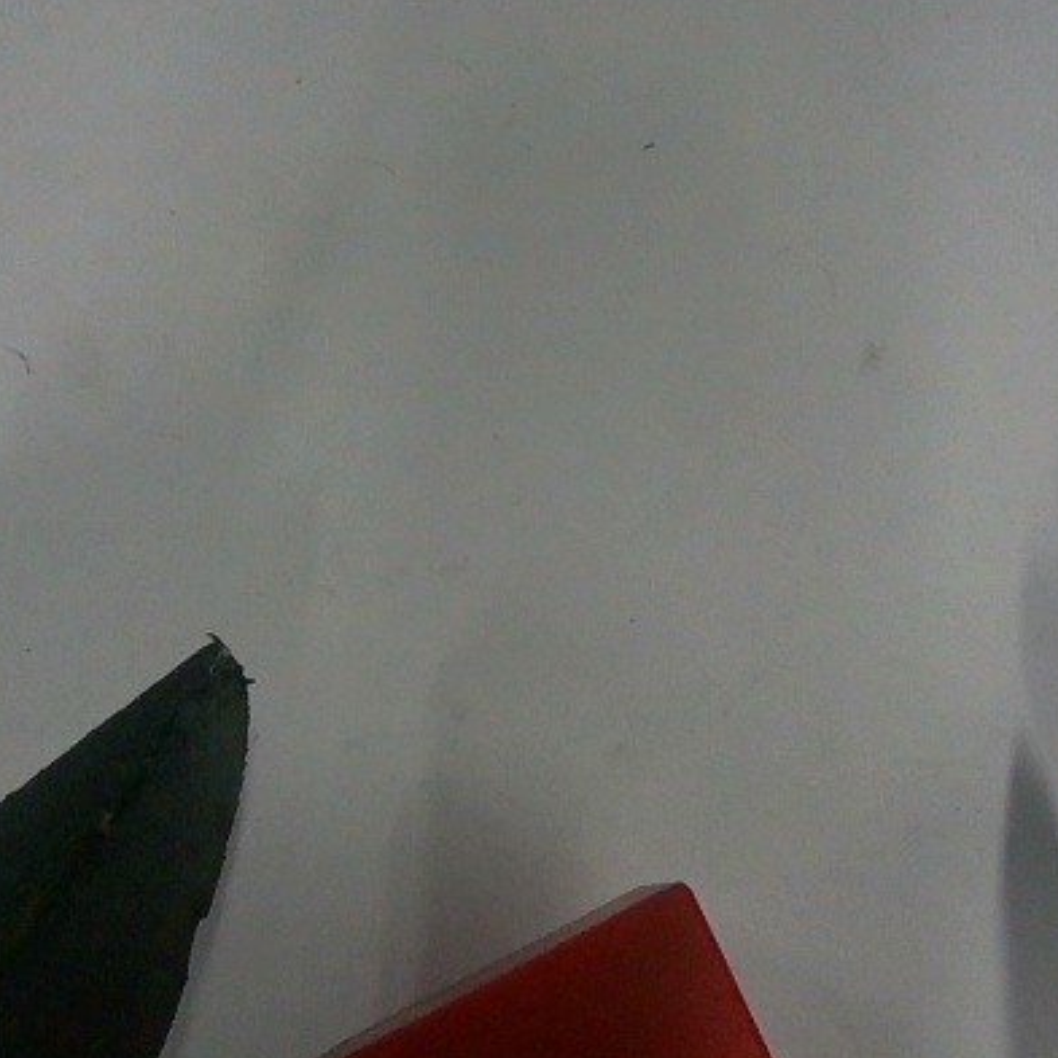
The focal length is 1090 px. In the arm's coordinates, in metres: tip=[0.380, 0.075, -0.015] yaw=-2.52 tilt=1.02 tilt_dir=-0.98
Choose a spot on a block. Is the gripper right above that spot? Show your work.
Block: pixel (593, 994)
Where the gripper would land: (669, 745)
Offset right in the picture ≈ -0.009 m
Offset up in the picture ≈ -0.026 m
Picture right, in the arm's axes = (cos(yaw), sin(yaw)) = (cos(-2.52), sin(-2.52)) = (-0.813, -0.582)
Picture up, in the arm's axes = (-sin(yaw), cos(yaw)) = (0.582, -0.813)
Move = offset right × picture right + offset up × picture up = -0.009 × (-0.813, -0.582) + (-0.026) × (0.582, -0.813) = (-0.008, 0.026) m
Goal = tip + move = (0.380, 0.075) + (-0.008, 0.026) = (0.372, 0.101) m
Distance to move = √((-0.008)² + 0.026²) = 0.027 m
Lined up (within 0.02 m)? 0.027 ≥ 0.02, so no
